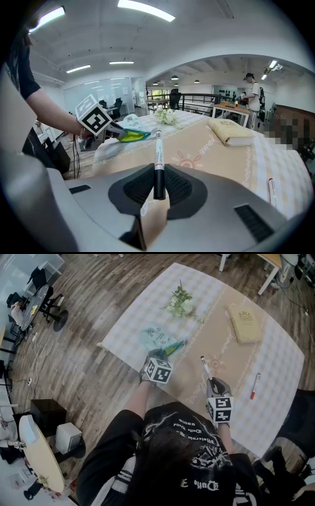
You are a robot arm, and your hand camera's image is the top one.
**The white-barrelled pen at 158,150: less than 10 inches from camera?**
yes

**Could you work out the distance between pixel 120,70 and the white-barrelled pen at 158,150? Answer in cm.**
~562.1 centimetres

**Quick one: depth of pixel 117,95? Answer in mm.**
~4151 millimetres

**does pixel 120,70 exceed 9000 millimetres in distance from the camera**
no

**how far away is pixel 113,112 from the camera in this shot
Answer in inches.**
~103.1 inches

